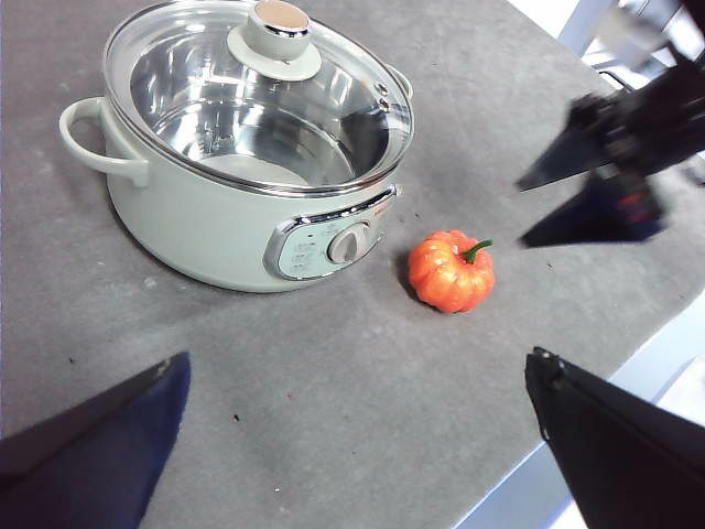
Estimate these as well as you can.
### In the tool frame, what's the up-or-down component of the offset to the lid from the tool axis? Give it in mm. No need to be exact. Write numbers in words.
Up thirty millimetres

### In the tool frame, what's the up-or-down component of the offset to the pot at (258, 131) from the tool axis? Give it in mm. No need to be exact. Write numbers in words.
Up twenty-two millimetres

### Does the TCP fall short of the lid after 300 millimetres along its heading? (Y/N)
Y

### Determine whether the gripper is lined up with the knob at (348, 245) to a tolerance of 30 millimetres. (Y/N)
N

